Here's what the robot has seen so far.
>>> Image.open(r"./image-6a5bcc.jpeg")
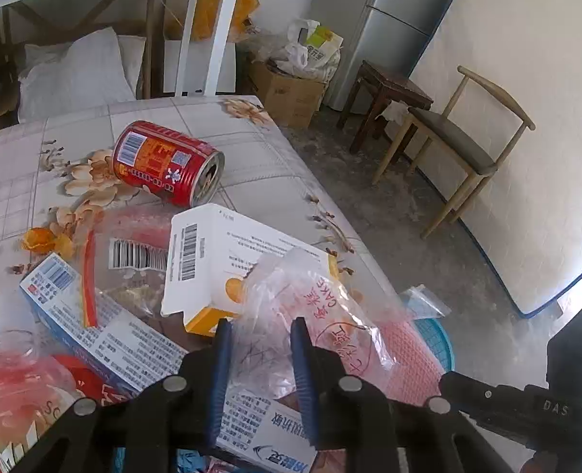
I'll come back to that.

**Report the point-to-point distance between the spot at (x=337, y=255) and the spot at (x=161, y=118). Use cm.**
It comes to 29.2 centimetres.

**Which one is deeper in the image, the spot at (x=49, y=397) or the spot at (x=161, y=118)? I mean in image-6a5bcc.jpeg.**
The farther one is the spot at (x=161, y=118).

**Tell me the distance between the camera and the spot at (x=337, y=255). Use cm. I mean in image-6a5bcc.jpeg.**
Maybe 28.0 centimetres.

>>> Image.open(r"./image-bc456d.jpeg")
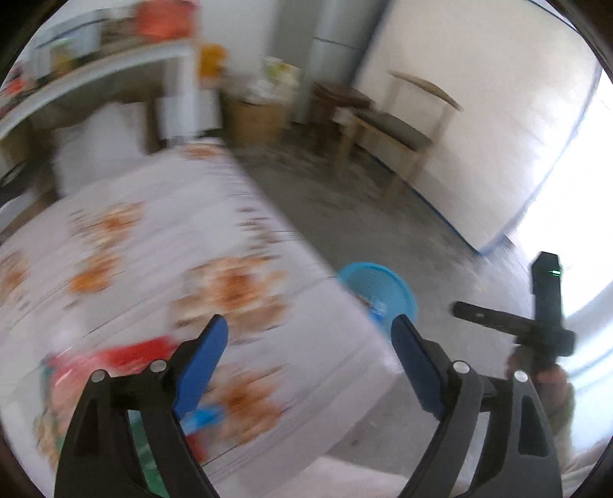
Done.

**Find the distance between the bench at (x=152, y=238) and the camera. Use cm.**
Around 27.2 centimetres.

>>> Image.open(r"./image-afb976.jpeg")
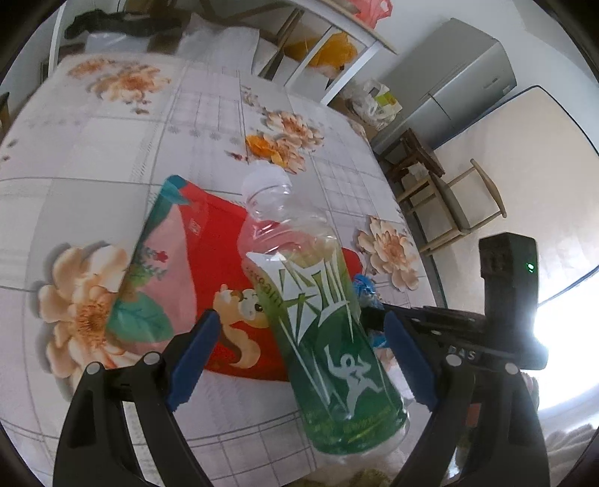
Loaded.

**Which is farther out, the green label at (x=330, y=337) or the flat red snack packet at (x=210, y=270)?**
The flat red snack packet is the more distant one.

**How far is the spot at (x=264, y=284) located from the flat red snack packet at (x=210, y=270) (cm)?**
Just about 4.9 centimetres.

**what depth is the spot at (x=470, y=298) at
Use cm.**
It's about 122.8 centimetres away.

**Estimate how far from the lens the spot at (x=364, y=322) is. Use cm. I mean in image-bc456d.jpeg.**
About 27.7 centimetres from the camera.

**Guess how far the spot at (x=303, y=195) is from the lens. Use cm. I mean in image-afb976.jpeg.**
Maybe 25.5 centimetres.

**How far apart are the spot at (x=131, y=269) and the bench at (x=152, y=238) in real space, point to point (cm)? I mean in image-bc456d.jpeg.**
I'd say 5.5 centimetres.

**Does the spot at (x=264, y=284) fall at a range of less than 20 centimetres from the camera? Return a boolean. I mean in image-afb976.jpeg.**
True

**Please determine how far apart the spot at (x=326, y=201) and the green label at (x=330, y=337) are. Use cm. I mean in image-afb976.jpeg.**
Looks like 19.1 centimetres.

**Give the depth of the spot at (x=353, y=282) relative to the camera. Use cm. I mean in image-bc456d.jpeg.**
Approximately 71.8 centimetres.

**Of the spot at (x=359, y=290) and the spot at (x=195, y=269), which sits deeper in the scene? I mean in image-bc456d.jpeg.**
The spot at (x=359, y=290).

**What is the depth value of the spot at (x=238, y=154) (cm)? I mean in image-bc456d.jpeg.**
Roughly 123.4 centimetres.

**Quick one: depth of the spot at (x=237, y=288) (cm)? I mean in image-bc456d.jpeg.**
Roughly 26.0 centimetres.

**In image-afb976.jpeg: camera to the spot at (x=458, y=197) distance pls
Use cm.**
Estimated at 135.3 centimetres.

